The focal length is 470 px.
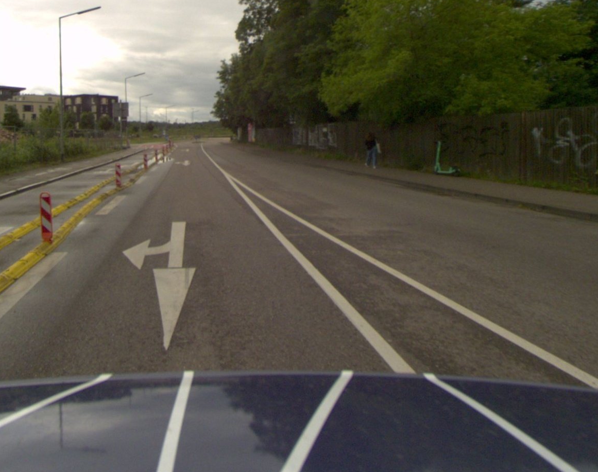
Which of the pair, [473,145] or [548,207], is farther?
[473,145]

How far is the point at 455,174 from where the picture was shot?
1649cm

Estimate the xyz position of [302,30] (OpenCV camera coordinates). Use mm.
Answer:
(178, -10694, 23771)

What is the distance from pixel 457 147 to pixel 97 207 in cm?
1253

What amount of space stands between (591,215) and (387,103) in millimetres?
9944

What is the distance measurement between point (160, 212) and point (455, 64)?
1236cm

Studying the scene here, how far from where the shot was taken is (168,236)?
25.1 ft

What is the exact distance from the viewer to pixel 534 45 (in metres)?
17.2

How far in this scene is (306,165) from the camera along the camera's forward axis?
24569 mm

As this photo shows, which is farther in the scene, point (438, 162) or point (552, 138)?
point (438, 162)

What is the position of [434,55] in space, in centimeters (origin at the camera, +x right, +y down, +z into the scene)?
(461, -634, 1703)

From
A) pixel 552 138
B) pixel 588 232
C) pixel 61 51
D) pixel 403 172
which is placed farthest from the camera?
pixel 61 51

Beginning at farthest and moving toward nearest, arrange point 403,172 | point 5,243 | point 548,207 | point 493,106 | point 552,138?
point 403,172 → point 493,106 → point 552,138 → point 548,207 → point 5,243

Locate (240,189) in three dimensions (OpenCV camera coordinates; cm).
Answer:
(-181, -134, 1388)

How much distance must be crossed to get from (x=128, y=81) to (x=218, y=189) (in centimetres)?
4306

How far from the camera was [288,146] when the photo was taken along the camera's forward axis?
3412 centimetres

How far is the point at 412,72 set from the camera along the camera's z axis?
1708 centimetres

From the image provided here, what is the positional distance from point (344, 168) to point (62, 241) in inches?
626

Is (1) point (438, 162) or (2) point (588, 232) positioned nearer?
(2) point (588, 232)

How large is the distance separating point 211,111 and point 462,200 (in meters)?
57.4

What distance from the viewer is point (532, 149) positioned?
14547mm

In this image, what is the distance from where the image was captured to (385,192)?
14.5 meters

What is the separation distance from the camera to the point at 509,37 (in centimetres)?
1593
